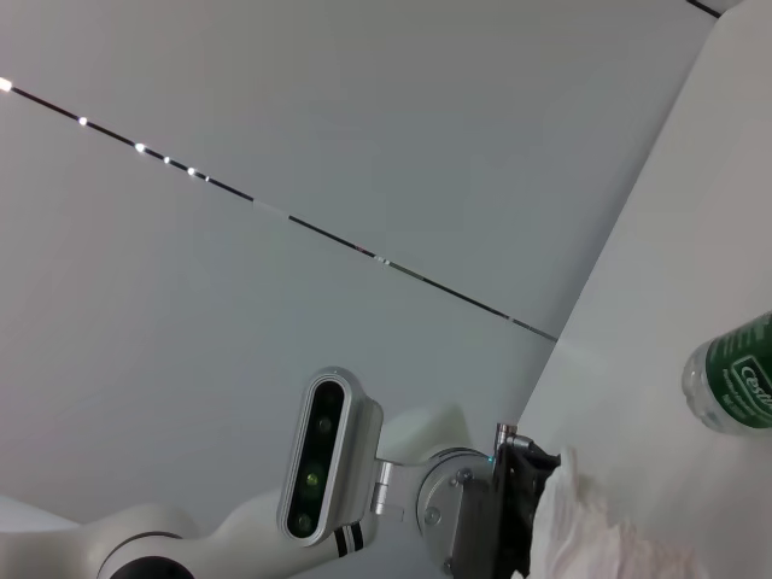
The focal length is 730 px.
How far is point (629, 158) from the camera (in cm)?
85.3
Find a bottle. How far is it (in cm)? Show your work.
Pixel: (725, 380)
Opposite edges: (726, 333), (726, 432)
Apparent size = 432 - 333 = 99 px
Actual size ~ 6.0 cm
Depth = focal length * actual size / apparent size = 730 * 6.0 / 99 = 44.2 cm
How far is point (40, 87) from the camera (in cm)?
79.9
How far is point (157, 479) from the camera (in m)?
0.893
